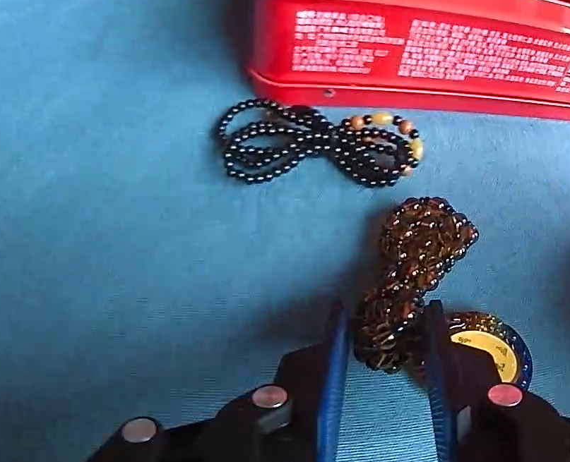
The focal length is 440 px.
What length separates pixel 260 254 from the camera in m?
0.15

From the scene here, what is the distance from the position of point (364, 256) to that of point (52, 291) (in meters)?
0.11

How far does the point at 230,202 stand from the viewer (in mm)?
156

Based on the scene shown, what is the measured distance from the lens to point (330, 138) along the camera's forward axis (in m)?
0.16

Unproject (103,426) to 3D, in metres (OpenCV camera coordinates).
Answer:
(-0.058, 0.059, 0.115)

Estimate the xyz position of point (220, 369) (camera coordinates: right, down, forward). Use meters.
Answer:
(-0.021, 0.041, 0.126)

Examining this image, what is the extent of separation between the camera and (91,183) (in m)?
0.16

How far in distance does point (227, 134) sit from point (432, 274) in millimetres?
96

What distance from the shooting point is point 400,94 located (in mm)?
176

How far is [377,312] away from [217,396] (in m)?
0.05

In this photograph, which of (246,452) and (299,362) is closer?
(246,452)

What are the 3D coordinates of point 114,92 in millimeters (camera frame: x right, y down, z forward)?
(-82, -61, 185)

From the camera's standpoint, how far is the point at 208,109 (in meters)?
0.18

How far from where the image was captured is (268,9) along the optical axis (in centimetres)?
14.4

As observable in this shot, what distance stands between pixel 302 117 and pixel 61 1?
0.20m

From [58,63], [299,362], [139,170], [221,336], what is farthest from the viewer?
[58,63]

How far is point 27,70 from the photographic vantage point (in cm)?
19.4

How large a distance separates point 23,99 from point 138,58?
6.4cm

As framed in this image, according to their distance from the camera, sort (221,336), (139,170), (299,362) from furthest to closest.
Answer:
(139,170) > (221,336) > (299,362)

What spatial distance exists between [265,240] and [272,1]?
0.278 feet

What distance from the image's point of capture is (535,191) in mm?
162

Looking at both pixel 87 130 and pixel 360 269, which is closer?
pixel 360 269

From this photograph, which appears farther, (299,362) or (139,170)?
(139,170)
